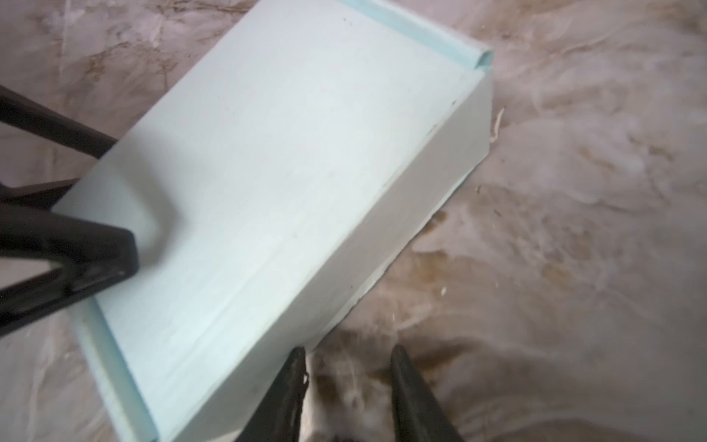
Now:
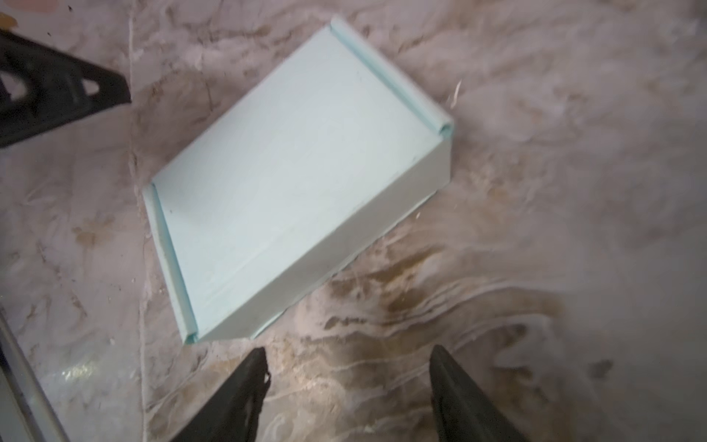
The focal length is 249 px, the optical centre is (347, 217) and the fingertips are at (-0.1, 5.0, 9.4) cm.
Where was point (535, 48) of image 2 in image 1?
[602, 77]
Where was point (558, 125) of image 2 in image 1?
[637, 187]
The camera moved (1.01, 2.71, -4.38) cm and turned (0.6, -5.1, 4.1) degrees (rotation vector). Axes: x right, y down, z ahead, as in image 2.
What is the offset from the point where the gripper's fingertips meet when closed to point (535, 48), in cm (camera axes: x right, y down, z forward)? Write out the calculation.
Same point in image 1: (602, 77)
Lens distortion: small
Corrected for the turn = (602, 77) rotated by (-0.6, 5.1, -4.1) degrees = (638, 46)
Shift in x = 638 − 535 = 103 px
Pixels from centre = 638 − 347 = 291 px
Depth = (focal length × move right − pixels from centre × move ahead) / shift = (249 × 1.01 − 291 × (-4.38)) / 103 = (251.49 − (-1274.58)) / 103 = 1526.07 / 103 = 14.8 cm
Right of the camera ≈ 11.2 cm
Down from the camera ≈ -9.5 cm
Offset = (right, down, depth) − fingertips = (11.2, -9.5, 14.8) − (-0.1, 5.0, 9.4) = (11.3, -14.5, 5.4) cm
Would the fingertips close on that exact spot? no
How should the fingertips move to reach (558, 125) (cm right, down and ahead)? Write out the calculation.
Same point in image 1: (637, 187)
Lens distortion: small
Corrected for the turn = (637, 187) rotated by (-0.6, 5.1, -4.1) degrees = (691, 162)
Shift in x = 691 − 558 = 133 px
Pixels from centre = 691 − 347 = 344 px
Depth = (focal length × move right − pixels from centre × move ahead) / shift = (249 × 1.01 − 344 × (-4.38)) / 133 = (251.49 − (-1506.72)) / 133 = 1758.21 / 133 = 13.2 cm
Right of the camera ≈ 11.2 cm
Down from the camera ≈ -4.6 cm
Offset = (right, down, depth) − fingertips = (11.2, -4.6, 13.2) − (-0.1, 5.0, 9.4) = (11.3, -9.6, 3.8) cm
Would the fingertips close on that exact spot? no
